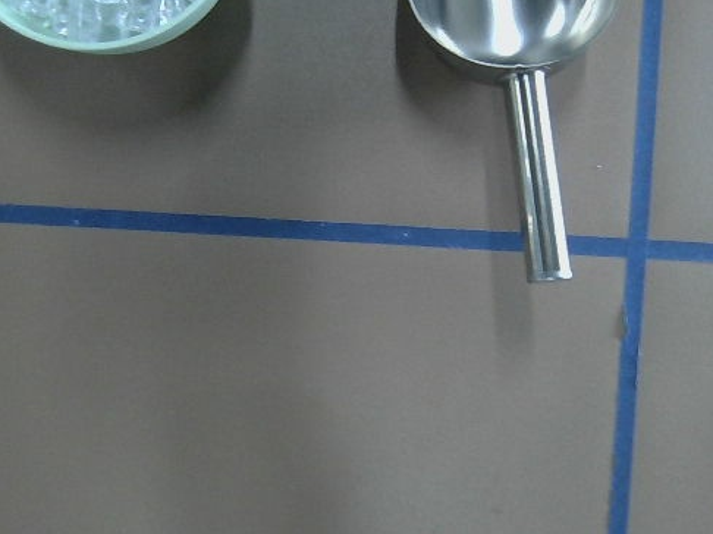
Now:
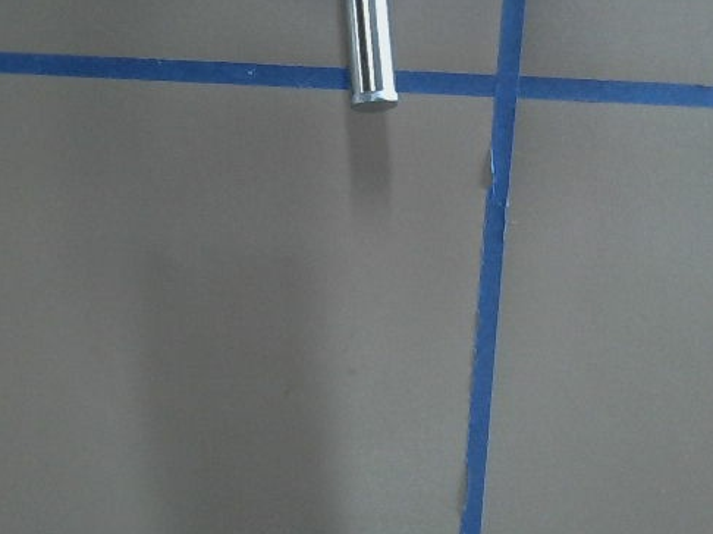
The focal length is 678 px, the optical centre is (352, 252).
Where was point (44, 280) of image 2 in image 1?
[206, 425]
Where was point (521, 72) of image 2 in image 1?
[649, 236]
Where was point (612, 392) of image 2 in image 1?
out of view
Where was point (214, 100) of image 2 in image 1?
[372, 258]
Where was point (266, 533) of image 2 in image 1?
out of view
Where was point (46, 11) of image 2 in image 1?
[218, 177]
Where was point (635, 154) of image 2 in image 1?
out of view
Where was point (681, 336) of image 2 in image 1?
out of view
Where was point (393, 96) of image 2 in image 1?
[569, 274]
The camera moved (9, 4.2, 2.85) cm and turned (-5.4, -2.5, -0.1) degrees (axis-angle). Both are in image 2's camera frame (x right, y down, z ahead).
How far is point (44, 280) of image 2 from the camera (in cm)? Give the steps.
In image 1: (206, 425)
Lens distortion: small
Without the rotation = (206, 425) rotated by (5.4, 2.5, 0.1) degrees = (239, 357)
Disparity in x = 239 - 44 = 195 px
Pixels from centre = 239 - 352 = -113 px
Depth = (focal length · move right - pixels from centre · move ahead) / disparity = (678 · 9 - (-113) · 2.85) / 195 = (6102 - (-322.05)) / 195 = 6424.05 / 195 = 32.9 cm
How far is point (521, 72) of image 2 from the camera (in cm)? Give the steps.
In image 1: (649, 236)
Lens distortion: small
Without the rotation = (649, 236) rotated by (5.4, 2.5, 0.1) degrees = (687, 171)
Disparity in x = 687 - 521 = 166 px
Pixels from centre = 687 - 352 = 335 px
Depth = (focal length · move right - pixels from centre · move ahead) / disparity = (678 · 9 - 335 · 2.85) / 166 = (6102 - 954.75) / 166 = 5147.25 / 166 = 31.0 cm
